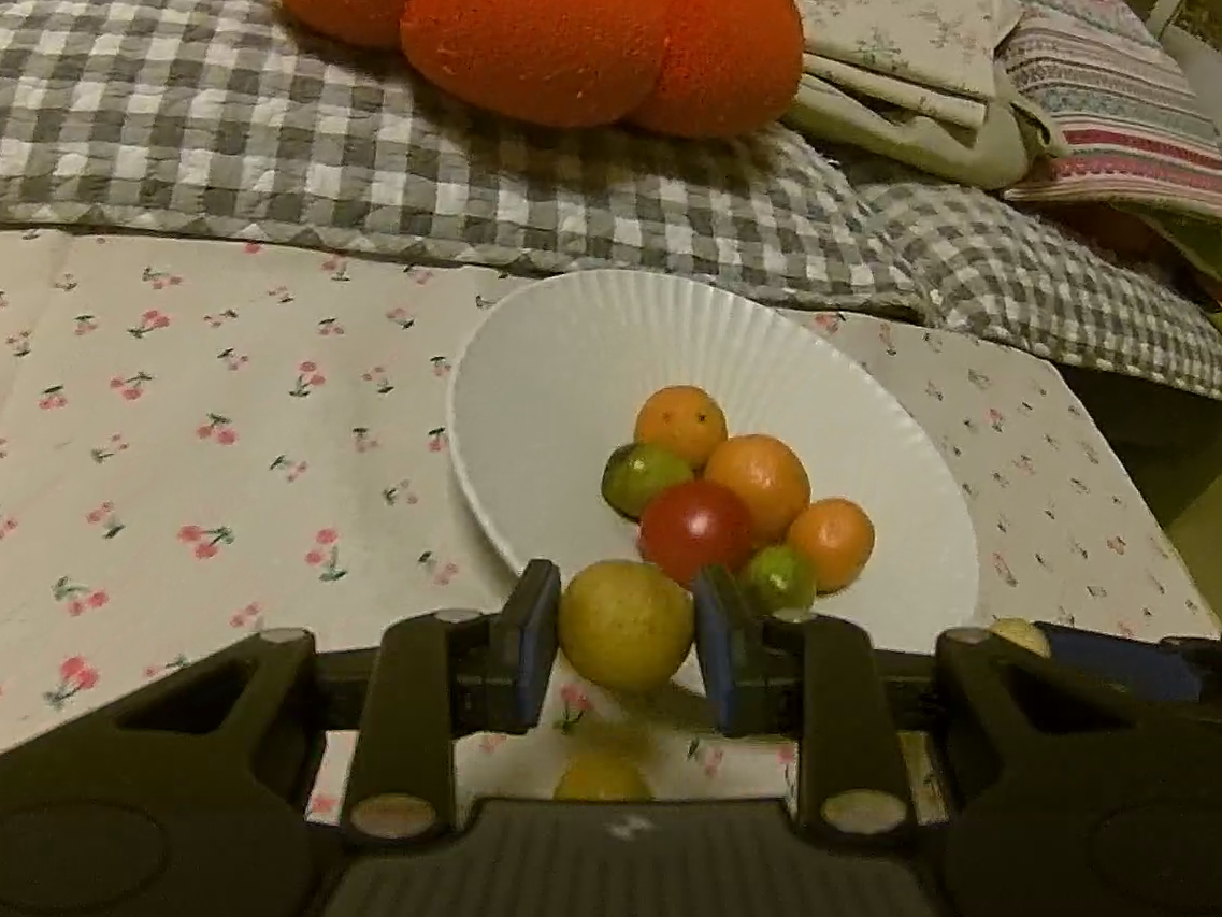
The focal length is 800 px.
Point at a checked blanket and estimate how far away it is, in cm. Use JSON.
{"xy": [102, 79], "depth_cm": 29.3}
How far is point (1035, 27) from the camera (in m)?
0.636
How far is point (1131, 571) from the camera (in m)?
0.386
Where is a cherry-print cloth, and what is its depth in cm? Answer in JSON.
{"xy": [48, 444], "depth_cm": 22.3}
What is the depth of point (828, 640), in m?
0.102
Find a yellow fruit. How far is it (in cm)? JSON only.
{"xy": [626, 624], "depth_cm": 14.3}
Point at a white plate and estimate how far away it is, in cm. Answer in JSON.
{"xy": [532, 369], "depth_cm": 29.8}
